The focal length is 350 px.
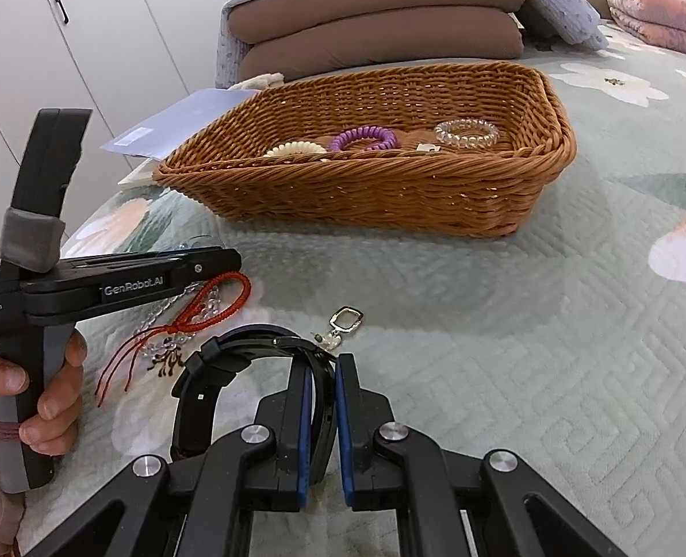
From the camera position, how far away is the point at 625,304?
5.23 inches

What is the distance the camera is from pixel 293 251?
0.23m

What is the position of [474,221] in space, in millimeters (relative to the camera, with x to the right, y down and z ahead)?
(70, -30, 177)

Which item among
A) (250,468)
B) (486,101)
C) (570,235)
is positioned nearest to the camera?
(250,468)

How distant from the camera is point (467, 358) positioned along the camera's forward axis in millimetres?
143

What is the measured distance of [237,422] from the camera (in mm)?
150

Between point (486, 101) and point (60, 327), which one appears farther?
point (486, 101)

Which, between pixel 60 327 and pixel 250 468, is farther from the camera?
pixel 60 327

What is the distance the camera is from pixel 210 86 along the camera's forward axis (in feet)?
4.40

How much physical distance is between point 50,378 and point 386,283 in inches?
7.61

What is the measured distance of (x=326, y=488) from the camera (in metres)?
0.12

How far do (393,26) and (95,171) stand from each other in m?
1.06

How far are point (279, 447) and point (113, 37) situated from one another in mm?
1470

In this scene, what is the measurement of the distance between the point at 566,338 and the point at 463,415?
59 mm

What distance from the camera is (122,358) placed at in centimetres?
19.6

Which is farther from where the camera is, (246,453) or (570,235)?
(570,235)

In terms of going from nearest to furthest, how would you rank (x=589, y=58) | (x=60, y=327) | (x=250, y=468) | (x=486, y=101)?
1. (x=250, y=468)
2. (x=60, y=327)
3. (x=486, y=101)
4. (x=589, y=58)

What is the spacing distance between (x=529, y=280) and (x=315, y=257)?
4.89 inches

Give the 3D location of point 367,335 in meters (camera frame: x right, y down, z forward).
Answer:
(0.012, 0.027, 0.166)

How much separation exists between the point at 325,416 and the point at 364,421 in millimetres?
31

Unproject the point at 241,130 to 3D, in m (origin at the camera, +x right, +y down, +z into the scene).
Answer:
(-0.097, -0.145, 0.313)

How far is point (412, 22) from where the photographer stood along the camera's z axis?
51.1 cm

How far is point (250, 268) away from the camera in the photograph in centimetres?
22.9
